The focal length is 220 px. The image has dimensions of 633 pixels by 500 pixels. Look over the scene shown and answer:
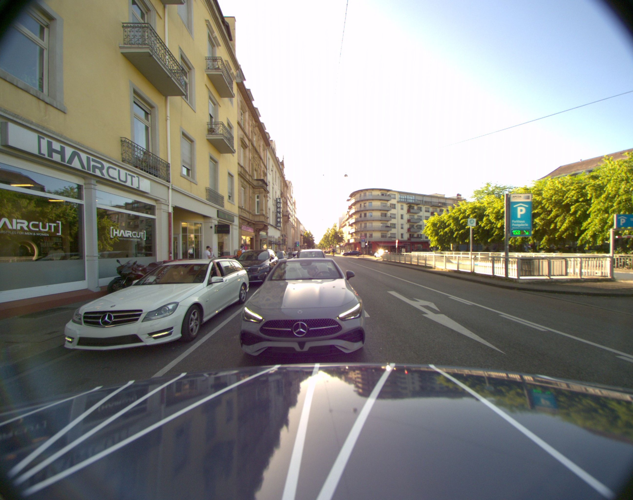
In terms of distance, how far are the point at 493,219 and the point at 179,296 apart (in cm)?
2981

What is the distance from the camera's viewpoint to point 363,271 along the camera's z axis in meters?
16.7

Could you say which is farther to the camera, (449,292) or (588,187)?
(588,187)

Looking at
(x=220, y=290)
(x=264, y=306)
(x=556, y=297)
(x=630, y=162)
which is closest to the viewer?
(x=264, y=306)

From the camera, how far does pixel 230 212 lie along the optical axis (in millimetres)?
16967

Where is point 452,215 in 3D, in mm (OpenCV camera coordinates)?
(18469, -4997, 30362)

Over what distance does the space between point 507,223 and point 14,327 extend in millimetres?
16389

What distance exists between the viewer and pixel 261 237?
1018 inches

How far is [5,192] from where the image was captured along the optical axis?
496 cm

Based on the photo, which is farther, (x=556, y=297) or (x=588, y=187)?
(x=588, y=187)

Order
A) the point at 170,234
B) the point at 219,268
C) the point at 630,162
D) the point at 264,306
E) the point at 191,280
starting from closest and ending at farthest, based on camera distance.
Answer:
1. the point at 264,306
2. the point at 219,268
3. the point at 191,280
4. the point at 170,234
5. the point at 630,162

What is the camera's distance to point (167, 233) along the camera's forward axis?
997 cm

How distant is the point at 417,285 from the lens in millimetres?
10347

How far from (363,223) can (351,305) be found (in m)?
60.7

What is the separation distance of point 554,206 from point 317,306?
2477cm

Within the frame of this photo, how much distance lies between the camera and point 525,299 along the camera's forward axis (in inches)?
298

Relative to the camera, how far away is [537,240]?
20.0 metres

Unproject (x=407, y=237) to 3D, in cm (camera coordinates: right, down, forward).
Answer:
(2655, -436, 6578)

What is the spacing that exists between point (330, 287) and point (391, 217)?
61.4 m

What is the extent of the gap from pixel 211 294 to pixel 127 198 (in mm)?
6473

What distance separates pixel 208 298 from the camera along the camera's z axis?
15.2ft

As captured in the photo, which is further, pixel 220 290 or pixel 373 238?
pixel 373 238

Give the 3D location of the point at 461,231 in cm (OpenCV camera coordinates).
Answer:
(1845, -267, 2857)
